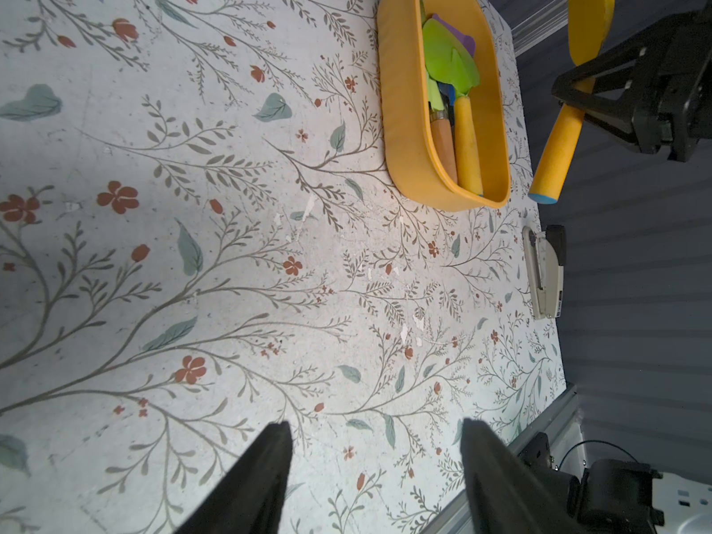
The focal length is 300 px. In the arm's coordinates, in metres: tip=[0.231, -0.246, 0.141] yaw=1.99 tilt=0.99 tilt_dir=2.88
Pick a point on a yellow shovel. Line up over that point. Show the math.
Yellow shovel: at (561, 147)
Where the gripper would land: (234, 393)
Error right in the image: about 0.226 m
Error up in the image: about 0.192 m
Image right, in the arm's axes = (cos(yaw), sin(yaw)) = (cos(1.99), sin(1.99)) = (-0.407, 0.913)
Image up, in the arm's axes = (-sin(yaw), cos(yaw)) = (-0.913, -0.407)
Move = error right * image right + error up * image up = 0.226 * (-0.407, 0.913) + 0.192 * (-0.913, -0.407) = (-0.267, 0.128) m
New position = tip + move = (0.231, -0.246) + (-0.267, 0.128) = (-0.036, -0.118) m
Distance to move = sqrt((-0.267)^2 + 0.128^2) = 0.296 m
Lined up before the move (within 0.02 m)? 0.296 >= 0.02, so no
